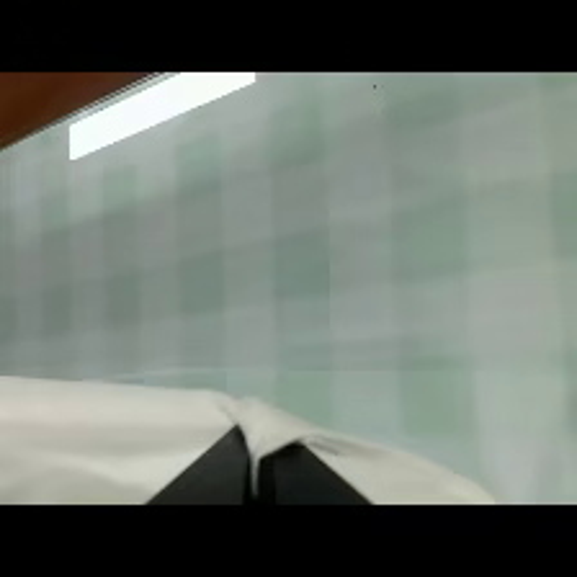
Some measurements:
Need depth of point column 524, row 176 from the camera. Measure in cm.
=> That's 28.5 cm.
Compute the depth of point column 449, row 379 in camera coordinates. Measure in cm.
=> It's roughly 29.8 cm from the lens.
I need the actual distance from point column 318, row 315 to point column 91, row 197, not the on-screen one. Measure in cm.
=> Estimated: 22.7 cm.
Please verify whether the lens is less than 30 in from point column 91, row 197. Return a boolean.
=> True
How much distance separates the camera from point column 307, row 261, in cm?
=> The camera is 35.1 cm from point column 307, row 261.
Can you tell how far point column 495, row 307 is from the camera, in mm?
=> Roughly 288 mm from the viewpoint.
